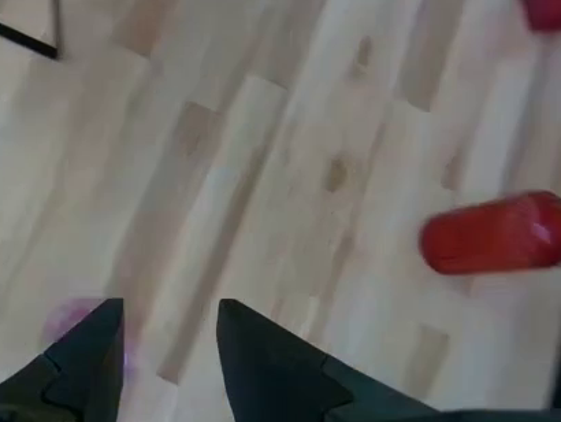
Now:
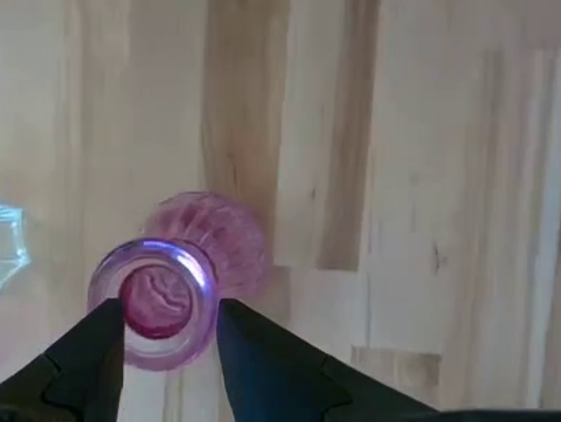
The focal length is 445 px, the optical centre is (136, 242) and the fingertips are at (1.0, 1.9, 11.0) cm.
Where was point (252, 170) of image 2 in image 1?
[136, 301]
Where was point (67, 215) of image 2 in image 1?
[2, 277]
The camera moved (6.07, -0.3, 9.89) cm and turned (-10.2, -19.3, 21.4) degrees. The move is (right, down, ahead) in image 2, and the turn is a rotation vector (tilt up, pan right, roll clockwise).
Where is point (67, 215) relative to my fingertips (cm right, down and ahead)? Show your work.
Match in image 1: (2, 277)
Lens distortion: small
Without the rotation = (2, 277) rotated by (10.2, 19.3, -21.4) degrees = (159, 216)
Shift in x = 159 - 67 = 92 px
Pixels from centre = 159 - 136 = 23 px
Depth = (focal length × move right - pixels from centre × move ahead) / shift = (445 × 6.07 - 23 × 9.89) / 92 = (2701.15 - 227.47) / 92 = 2473.68 / 92 = 26.9 cm
Right of the camera = (x - centre x) × depth / focal length = (67 - 136) × 26.9 / 445 = -4.2 cm
Down from the camera = (y - centre y) × depth / focal length = (215 - 242) × 26.9 / 445 = -1.6 cm
From the fingertips = (right, down, depth) - fingertips = (-4.2, -1.6, 26.9) - (1.0, 1.9, 11.0) = (-5.2, -3.5, 15.9) cm
Between the fingers? no
